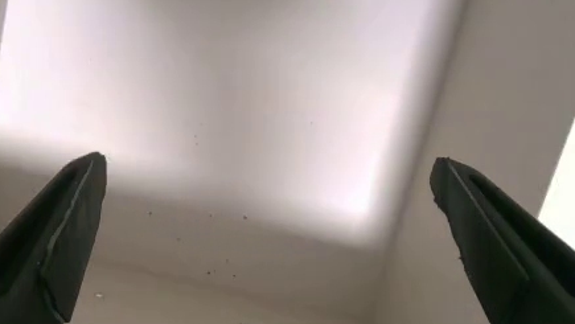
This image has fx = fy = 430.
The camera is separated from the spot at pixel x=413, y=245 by 29.2 centimetres.
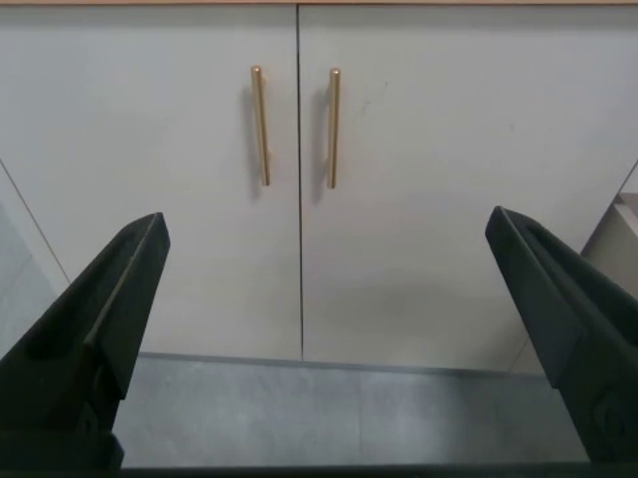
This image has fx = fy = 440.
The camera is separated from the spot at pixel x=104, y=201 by 57.6 centimetres.
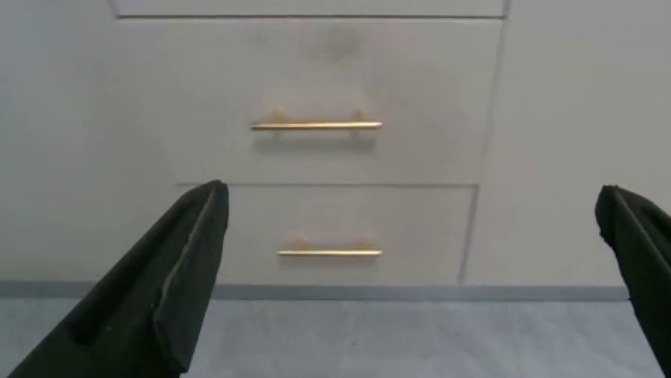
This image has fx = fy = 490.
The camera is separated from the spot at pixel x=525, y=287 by 79.6 centimetres.
